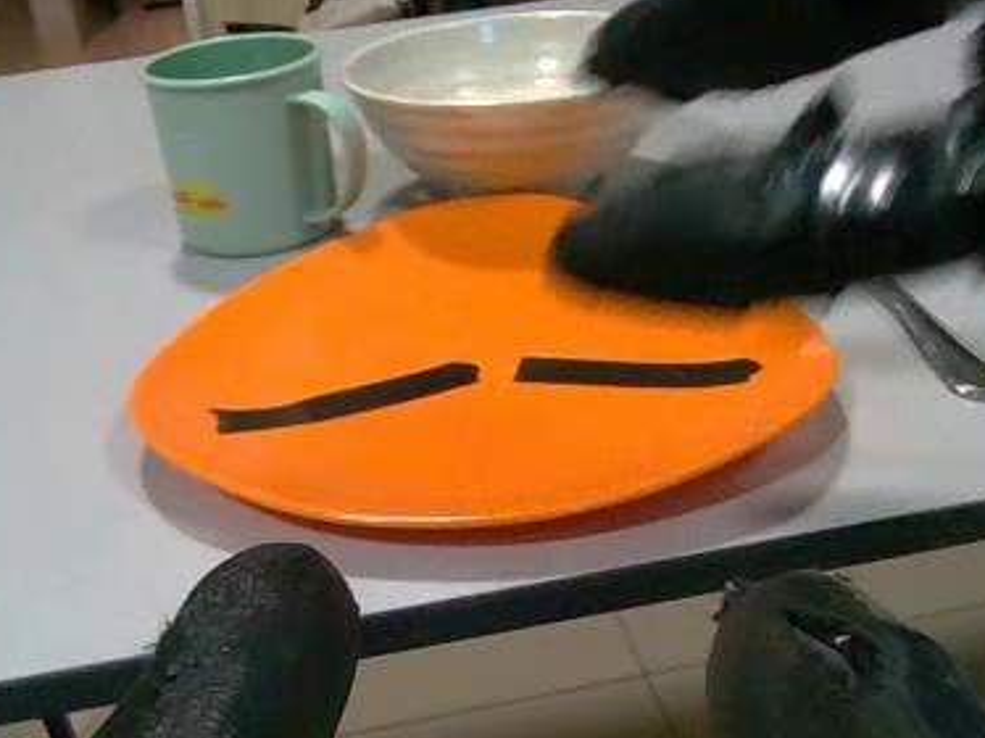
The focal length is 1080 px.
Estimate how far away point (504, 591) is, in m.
0.297
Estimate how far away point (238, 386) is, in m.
0.379
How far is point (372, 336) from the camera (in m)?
0.403
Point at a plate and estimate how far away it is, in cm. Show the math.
Pixel: (456, 399)
Opposite edges: (129, 399), (824, 336)
Span in the image = √((824 − 129)² + (399 − 336)²) = 698 px
Physical span ≈ 23.2 cm
Distance from the camera = focal length × physical span ÷ span in the image = 1080 × 23.2 ÷ 698 = 35.9 cm
